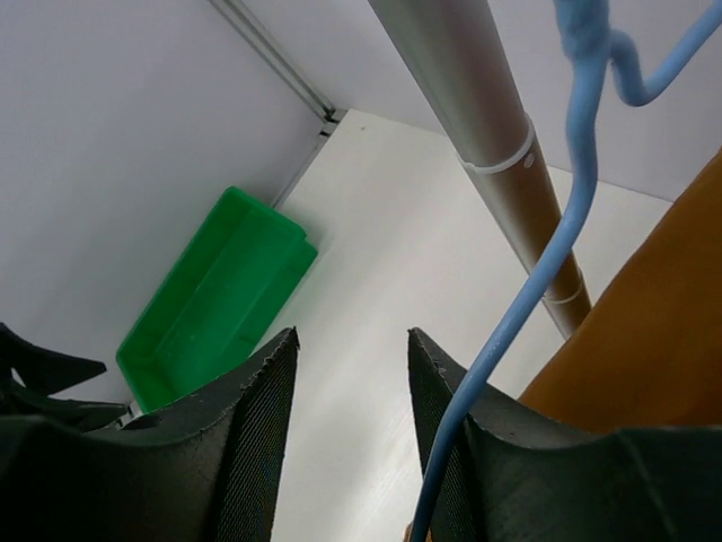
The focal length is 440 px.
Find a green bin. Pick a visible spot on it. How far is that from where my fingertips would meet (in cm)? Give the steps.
Where the fingertips would meet: pixel (349, 335), depth ≈ 14.9 cm
Green bin: pixel (246, 259), depth ≈ 77.7 cm
Ahead = object depth − fingertip depth = 77.7 − 14.9 = 62.8 cm
Right of the fingertips ≈ -19.7 cm
Down from the fingertips ≈ -4.8 cm
Total distance = √(ahead² + right² + down²) = √(62.8² + (-19.7)² + (-4.8)²) = 66.0 cm
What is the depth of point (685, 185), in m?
0.402
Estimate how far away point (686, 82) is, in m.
0.305
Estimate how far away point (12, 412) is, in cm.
40.3
